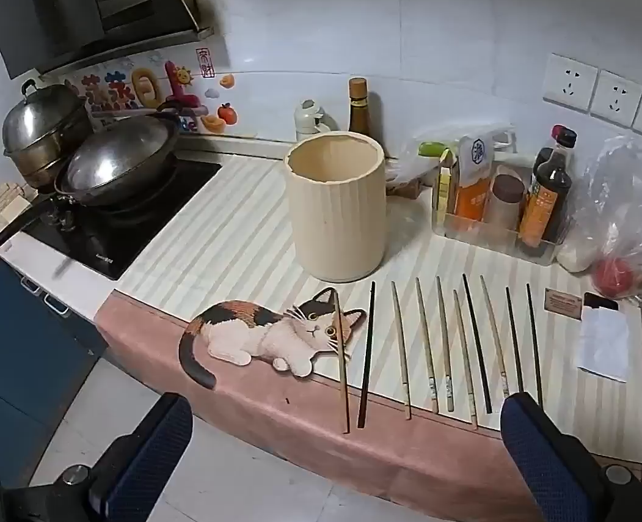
Give me the depth of the surface at (261, 30).
Answer: I'd say 666 mm.
Give me the depth of the surface at (238, 213).
Answer: I'd say 777 mm.
Give me the depth of the surface at (240, 32).
Answer: I'd say 686 mm.
